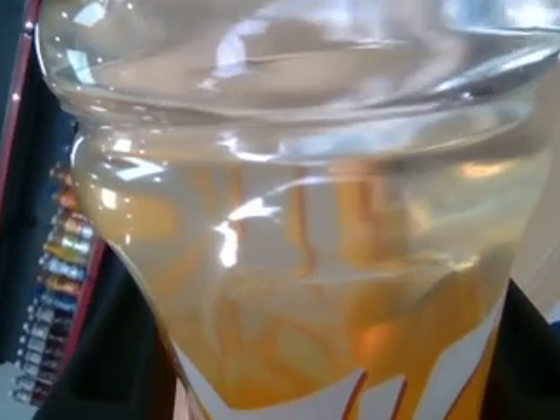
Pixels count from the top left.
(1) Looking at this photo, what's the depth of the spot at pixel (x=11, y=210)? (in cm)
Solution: About 180.4 centimeters from the camera.
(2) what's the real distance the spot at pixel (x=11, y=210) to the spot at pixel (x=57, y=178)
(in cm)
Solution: Straight line: 19.4 centimeters.
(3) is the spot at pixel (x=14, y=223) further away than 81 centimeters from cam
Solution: yes
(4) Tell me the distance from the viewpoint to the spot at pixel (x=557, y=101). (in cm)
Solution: Roughly 32.6 centimeters.
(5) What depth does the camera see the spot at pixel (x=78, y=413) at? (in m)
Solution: It's about 0.075 meters away.
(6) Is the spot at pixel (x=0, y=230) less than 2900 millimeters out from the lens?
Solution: yes
